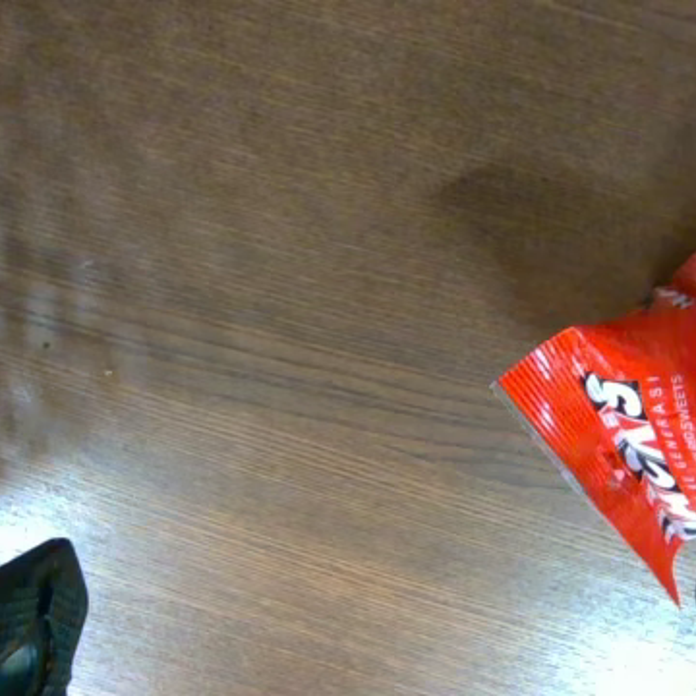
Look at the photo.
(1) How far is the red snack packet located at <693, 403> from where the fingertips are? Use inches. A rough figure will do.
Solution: 5
